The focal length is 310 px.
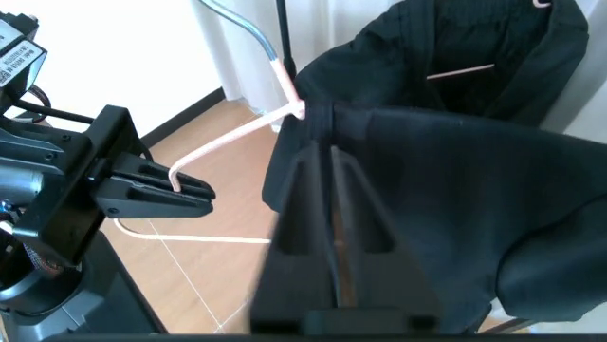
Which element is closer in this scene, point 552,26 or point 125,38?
point 552,26

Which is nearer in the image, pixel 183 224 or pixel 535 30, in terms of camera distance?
pixel 535 30

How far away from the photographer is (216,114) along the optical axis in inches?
66.57

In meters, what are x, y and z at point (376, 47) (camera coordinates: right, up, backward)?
(0.096, 0.162, -0.393)

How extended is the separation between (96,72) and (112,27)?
0.197 metres

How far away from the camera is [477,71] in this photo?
46.0 centimetres

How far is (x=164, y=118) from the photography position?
157.7cm

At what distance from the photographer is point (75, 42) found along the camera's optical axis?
1.130m

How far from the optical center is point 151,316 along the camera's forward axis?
39.2 cm

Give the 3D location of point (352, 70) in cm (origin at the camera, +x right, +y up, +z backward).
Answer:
(6.8, 13.7, -41.1)

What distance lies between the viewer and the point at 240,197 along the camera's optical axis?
1.408 m

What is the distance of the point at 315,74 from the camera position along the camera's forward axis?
0.419m

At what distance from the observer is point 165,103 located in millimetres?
1546

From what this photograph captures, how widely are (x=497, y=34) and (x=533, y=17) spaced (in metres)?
0.042

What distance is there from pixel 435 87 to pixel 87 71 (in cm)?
134.0

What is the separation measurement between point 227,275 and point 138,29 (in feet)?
3.542

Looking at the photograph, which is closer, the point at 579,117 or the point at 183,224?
the point at 579,117

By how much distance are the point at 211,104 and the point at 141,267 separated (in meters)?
0.933

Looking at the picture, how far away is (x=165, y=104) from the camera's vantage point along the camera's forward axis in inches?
61.07

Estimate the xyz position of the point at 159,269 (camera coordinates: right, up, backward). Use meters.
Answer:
(-0.579, -0.395, -1.237)

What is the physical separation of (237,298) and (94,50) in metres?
1.122
